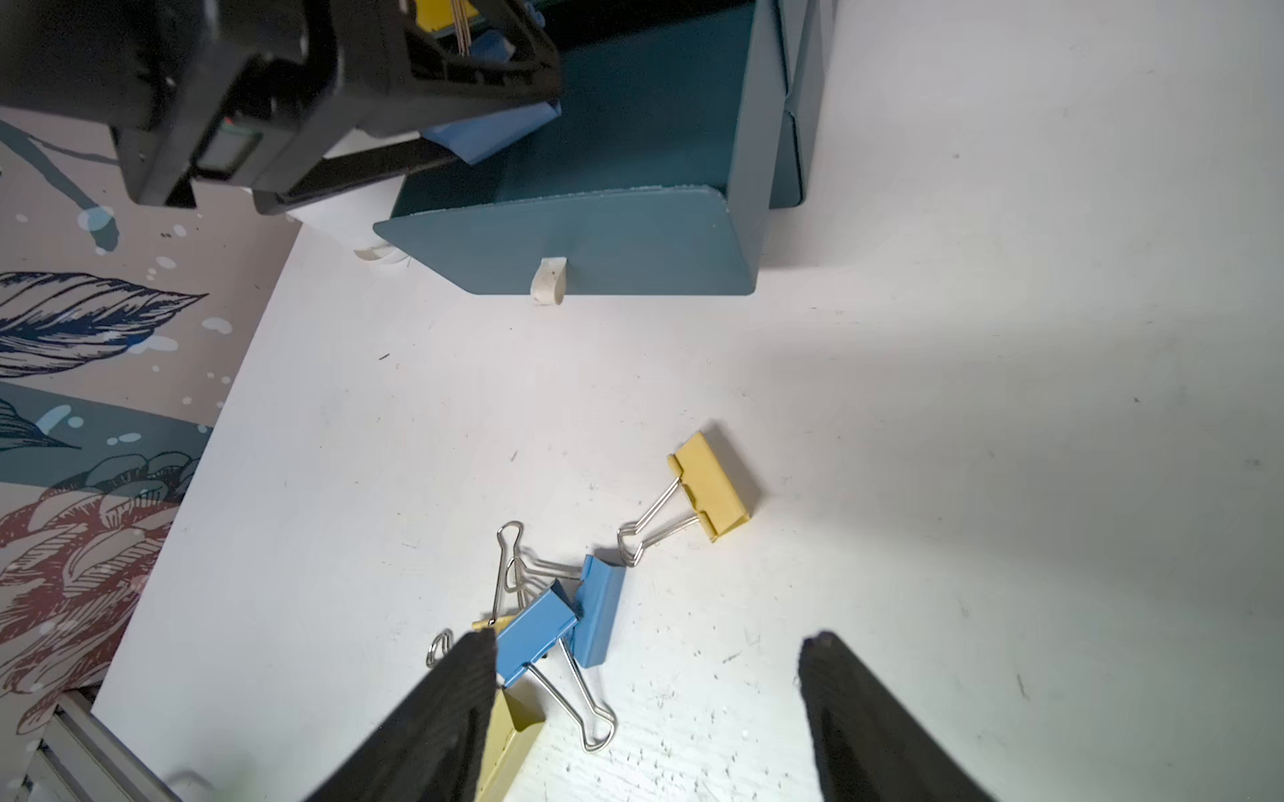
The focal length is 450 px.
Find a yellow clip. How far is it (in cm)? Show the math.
Position in the image: (715, 499)
Edge pixels: (683, 446), (731, 529)
Size in pixels = √((731 − 683)² + (529 − 446)²) = 96 px
Physical size ≈ 5.0 cm
Depth = focal length × physical size / size in pixels = 450 × 5.0 / 96 = 23.4 cm
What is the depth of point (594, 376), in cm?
32.2
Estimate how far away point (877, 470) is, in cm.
23.3
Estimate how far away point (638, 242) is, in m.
0.185
